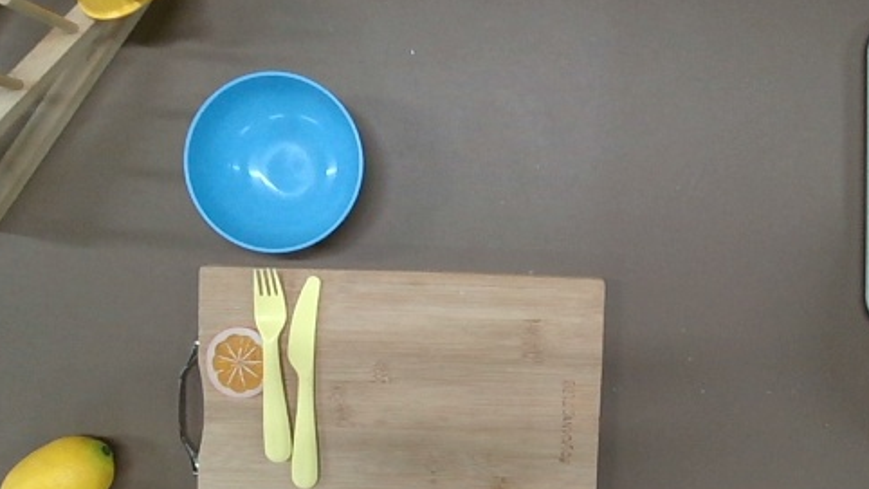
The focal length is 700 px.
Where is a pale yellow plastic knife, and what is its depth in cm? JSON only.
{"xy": [303, 320], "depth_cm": 56.7}
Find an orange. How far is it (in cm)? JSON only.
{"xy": [235, 349], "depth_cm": 56.9}
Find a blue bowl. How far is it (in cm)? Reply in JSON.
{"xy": [271, 157], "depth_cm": 56.3}
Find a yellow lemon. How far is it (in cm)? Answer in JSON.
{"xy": [64, 479], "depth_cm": 54.1}
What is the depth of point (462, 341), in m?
0.571
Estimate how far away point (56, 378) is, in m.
0.586
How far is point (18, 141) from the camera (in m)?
0.560
